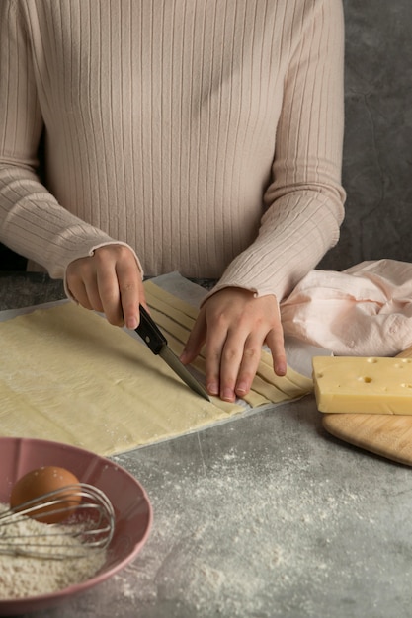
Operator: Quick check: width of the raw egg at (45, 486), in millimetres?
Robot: about 49 mm
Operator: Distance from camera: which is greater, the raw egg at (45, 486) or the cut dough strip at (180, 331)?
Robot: the cut dough strip
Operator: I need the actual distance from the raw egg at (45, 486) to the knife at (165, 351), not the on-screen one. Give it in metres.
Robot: about 0.346 m
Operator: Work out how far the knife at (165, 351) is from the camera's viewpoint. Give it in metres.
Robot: about 1.447 m
